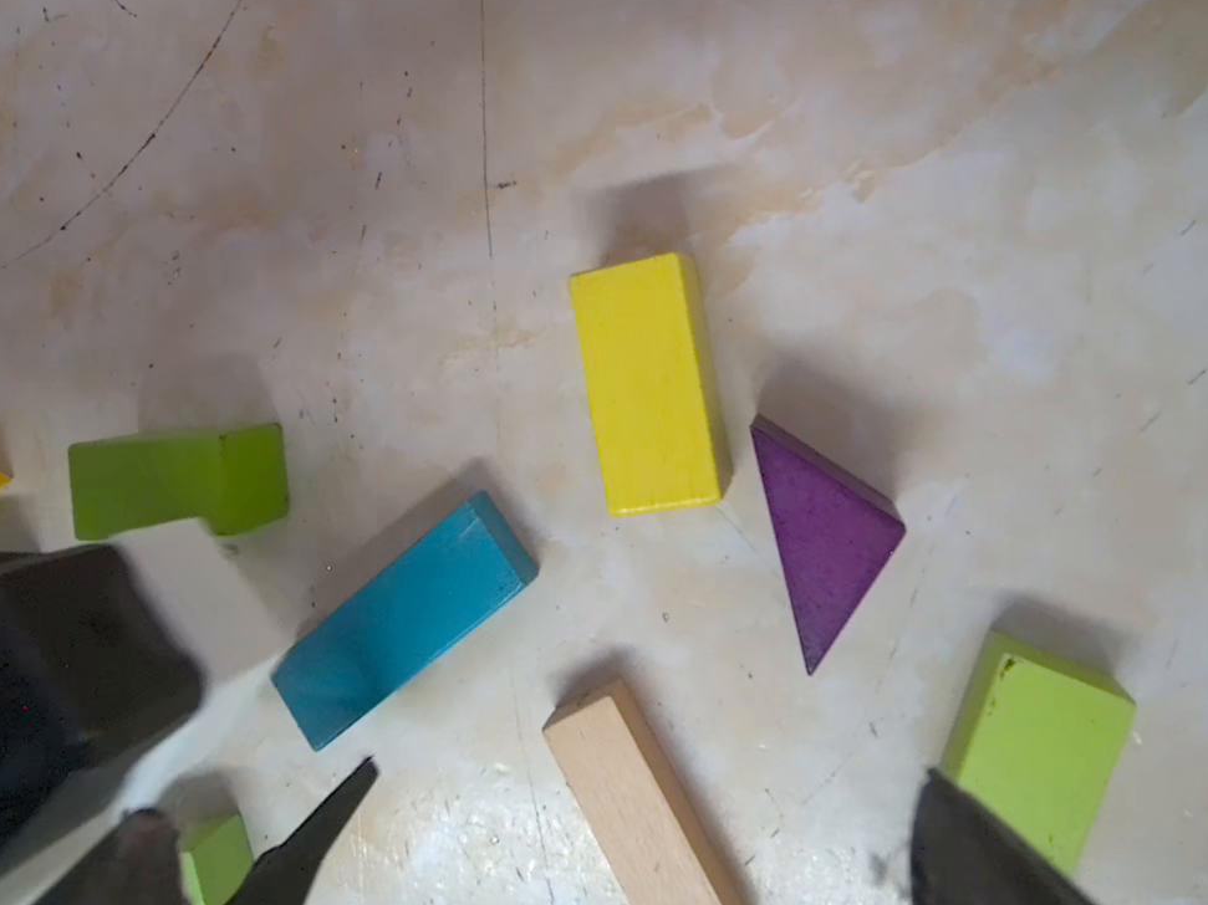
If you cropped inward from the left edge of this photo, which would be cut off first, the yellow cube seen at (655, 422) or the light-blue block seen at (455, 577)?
The light-blue block

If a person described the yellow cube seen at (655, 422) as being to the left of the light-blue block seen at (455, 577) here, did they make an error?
Yes

